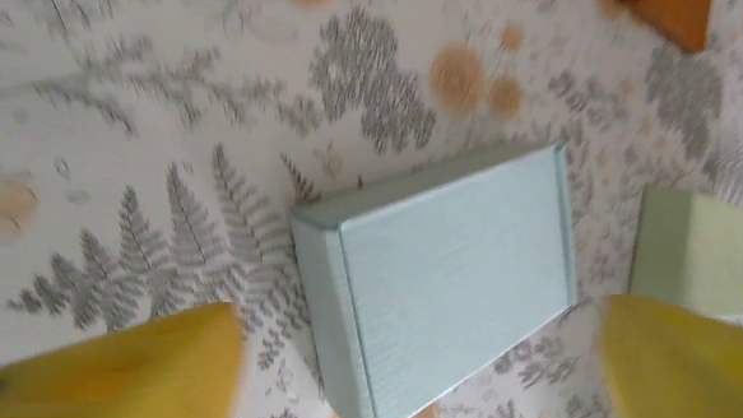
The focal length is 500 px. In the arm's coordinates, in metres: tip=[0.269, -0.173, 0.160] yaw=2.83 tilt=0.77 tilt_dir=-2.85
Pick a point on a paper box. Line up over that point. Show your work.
Paper box: at (445, 269)
Where the gripper would land: (201, 214)
Error right in the picture ≈ 0.098 m
Error up in the picture ≈ -0.034 m
Picture right, in the arm's axes = (cos(yaw), sin(yaw)) = (cos(2.83), sin(2.83)) = (-0.952, 0.307)
Picture up, in the arm's axes = (-sin(yaw), cos(yaw)) = (-0.307, -0.952)
Move = error right × picture right + error up × picture up = 0.098 × (-0.952, 0.307) + (-0.034) × (-0.307, -0.952) = (-0.083, 0.062) m
Target = tip + move = (0.269, -0.173) + (-0.083, 0.062) = (0.186, -0.111) m
Distance to move = √((-0.083)² + 0.062²) = 0.104 m
Lined up before moving (within 0.02 m)? 0.104 ≥ 0.02, so no
